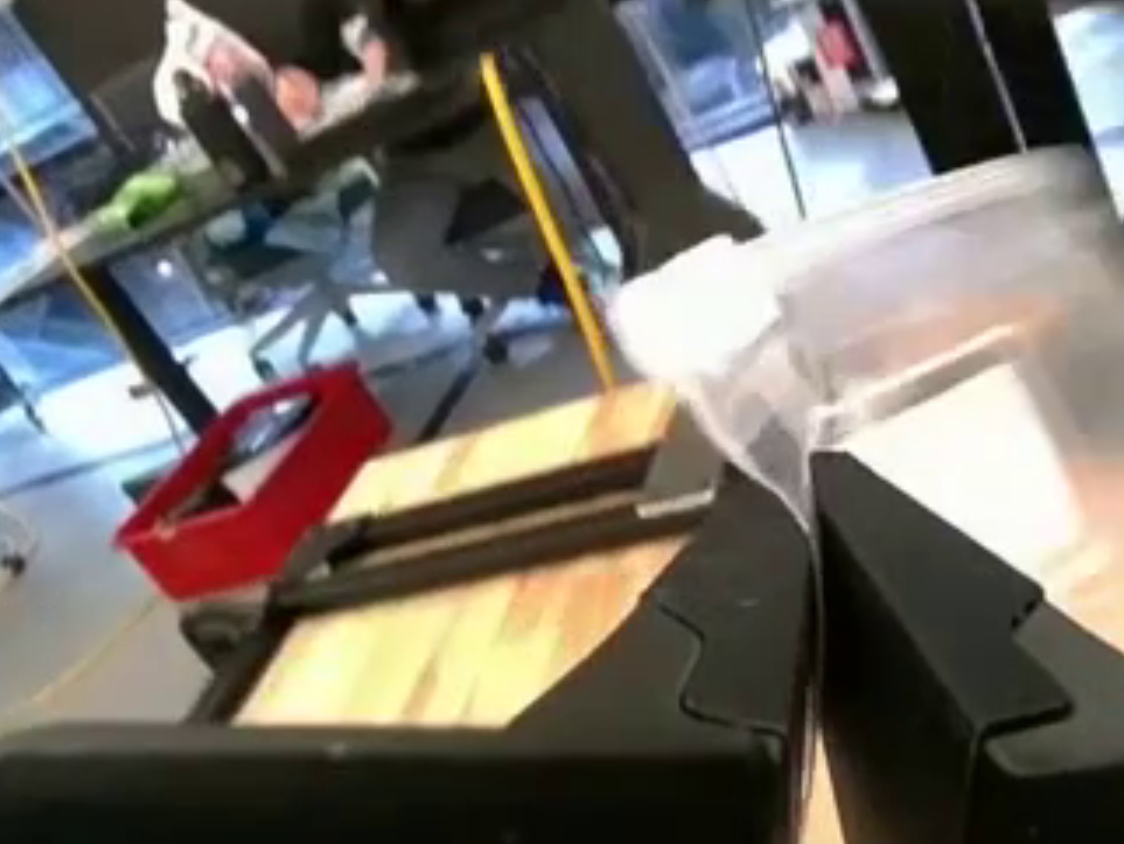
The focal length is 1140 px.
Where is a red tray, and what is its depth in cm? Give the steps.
Pixel: (211, 551)
Edge pixels: (162, 585), (360, 372)
Apparent size = sqrt((360 - 162)^2 + (585 - 372)^2) = 291 px
Real size: about 63.4 cm
Depth = focal length * real size / apparent size = 1140 * 63.4 / 291 = 248.4 cm
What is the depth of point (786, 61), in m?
3.207
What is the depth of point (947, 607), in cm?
7.2
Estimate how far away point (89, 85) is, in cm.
349.9
